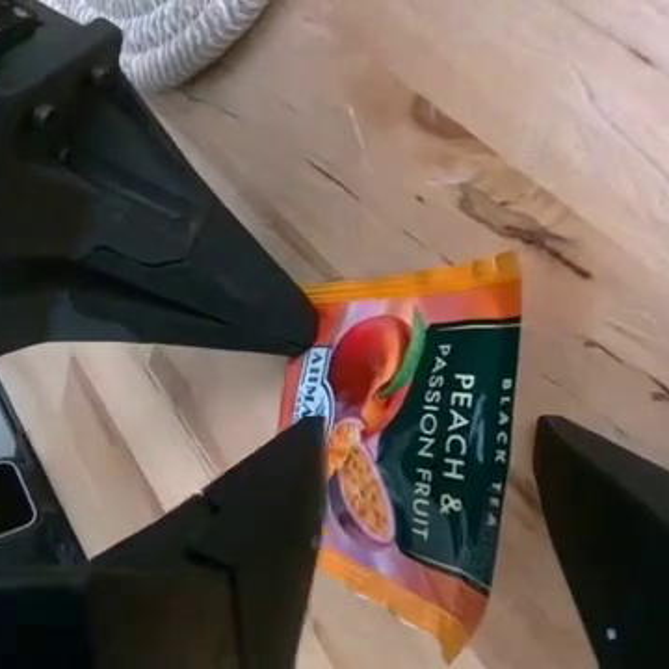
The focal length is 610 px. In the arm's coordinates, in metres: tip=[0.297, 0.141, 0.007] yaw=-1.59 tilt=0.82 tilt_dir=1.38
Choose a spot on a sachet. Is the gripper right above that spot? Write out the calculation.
Sachet: at (411, 446)
Going straight down, the gripper lands at: (458, 430)
Error right in the picture ≈ -0.010 m
Error up in the picture ≈ -0.006 m
Picture right, in the arm's axes = (cos(yaw), sin(yaw)) = (cos(-1.59), sin(-1.59)) = (-0.019, -1.000)
Picture up, in the arm's axes = (-sin(yaw), cos(yaw)) = (1.000, -0.019)
Move = error right · picture right + error up · picture up = -0.010 · (-0.019, -1.000) + (-0.006) · (1.000, -0.019) = (-0.006, 0.010) m
Target = tip + move = (0.297, 0.141) + (-0.006, 0.010) = (0.291, 0.151) m
Distance to move = √((-0.006)² + 0.010²) = 0.012 m
Lined up (within 0.02 m)? 0.012 < 0.02, so yes
